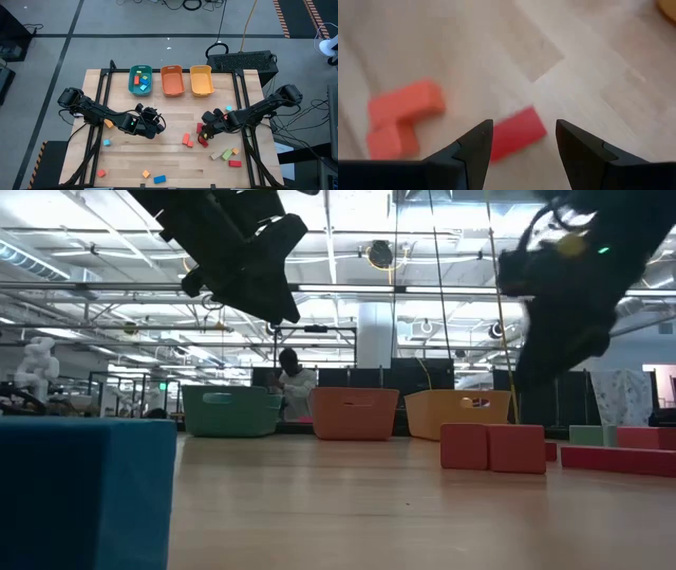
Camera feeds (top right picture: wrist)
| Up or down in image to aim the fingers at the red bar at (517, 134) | Down. |
